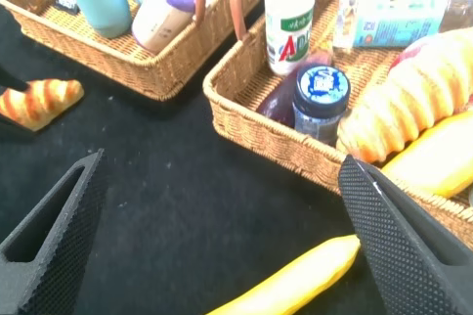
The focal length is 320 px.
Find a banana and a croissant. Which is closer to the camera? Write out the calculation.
Banana: pixel (270, 303), depth ~ 26.8 cm
Croissant: pixel (37, 101), depth ~ 45.2 cm
Compare the depths: 26.8 < 45.2
Closer: banana
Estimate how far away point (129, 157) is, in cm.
41.2
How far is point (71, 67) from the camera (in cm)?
52.4
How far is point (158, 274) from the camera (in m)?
0.334
